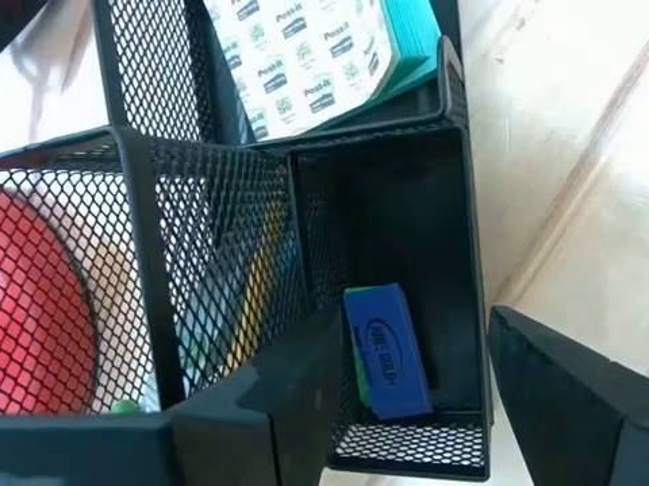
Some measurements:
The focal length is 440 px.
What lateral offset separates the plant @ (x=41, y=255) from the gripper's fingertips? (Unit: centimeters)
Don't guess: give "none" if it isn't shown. none
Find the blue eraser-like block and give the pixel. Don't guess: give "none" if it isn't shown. (x=388, y=353)
